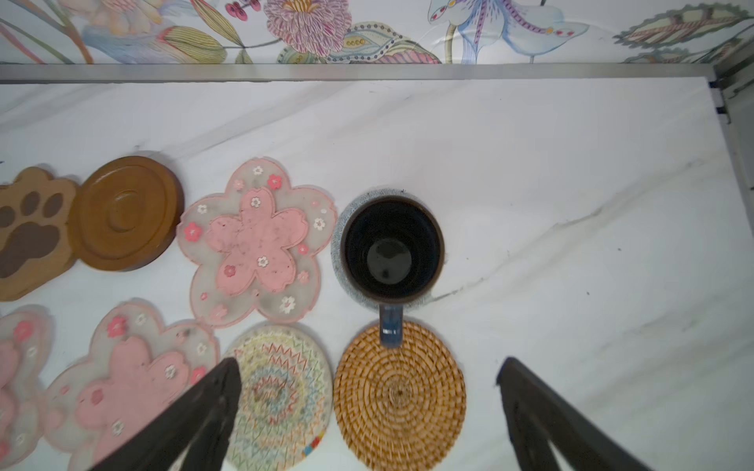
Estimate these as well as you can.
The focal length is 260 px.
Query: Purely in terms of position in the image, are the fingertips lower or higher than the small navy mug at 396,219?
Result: Lower.
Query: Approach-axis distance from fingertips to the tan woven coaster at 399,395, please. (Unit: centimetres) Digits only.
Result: 7.1
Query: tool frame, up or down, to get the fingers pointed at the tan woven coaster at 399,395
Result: down
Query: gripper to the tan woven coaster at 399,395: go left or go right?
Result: right
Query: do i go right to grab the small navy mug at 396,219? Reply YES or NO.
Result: YES.
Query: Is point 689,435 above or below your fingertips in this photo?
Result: Below.
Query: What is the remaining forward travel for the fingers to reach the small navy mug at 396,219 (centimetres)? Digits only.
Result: 11.3
